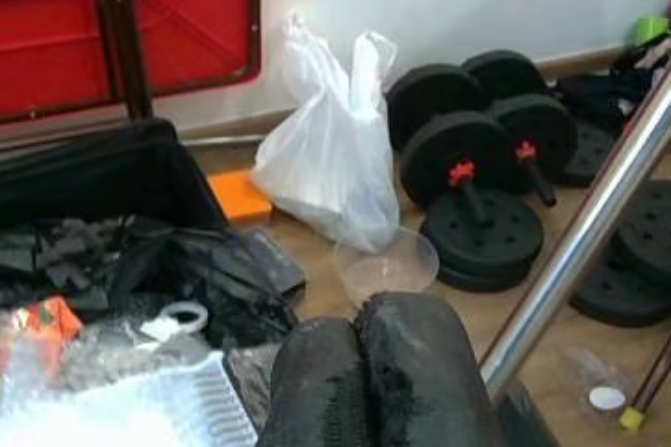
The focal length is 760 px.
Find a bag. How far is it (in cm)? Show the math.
Pixel: (325, 164)
Opposite edges: (318, 228), (359, 36)
Size in the image = √((359 - 318)² + (228 - 36)²) = 196 px
True size ≈ 34.3 cm
Depth = focal length · true size / size in the image = 760 · 34.3 / 196 = 133.0 cm
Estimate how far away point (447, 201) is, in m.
1.342
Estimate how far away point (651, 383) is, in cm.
107.7
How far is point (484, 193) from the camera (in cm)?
136.0
